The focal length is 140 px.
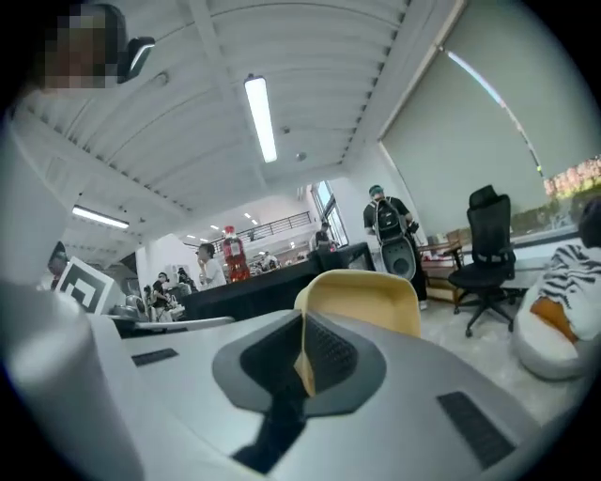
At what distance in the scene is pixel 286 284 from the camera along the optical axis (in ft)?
1.058

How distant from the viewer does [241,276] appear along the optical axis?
0.371 meters

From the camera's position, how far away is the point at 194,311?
28.2 cm

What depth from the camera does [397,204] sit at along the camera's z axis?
4.564 ft

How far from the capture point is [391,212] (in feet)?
4.381

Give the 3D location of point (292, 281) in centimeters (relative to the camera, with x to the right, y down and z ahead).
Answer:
(-2.3, 9.8, 32.4)

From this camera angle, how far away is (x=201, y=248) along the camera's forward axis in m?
1.857

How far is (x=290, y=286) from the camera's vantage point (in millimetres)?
324

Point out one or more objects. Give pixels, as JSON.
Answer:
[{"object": "office chair", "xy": [484, 254]}, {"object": "container", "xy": [362, 299]}]

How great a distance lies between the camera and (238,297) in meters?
0.304
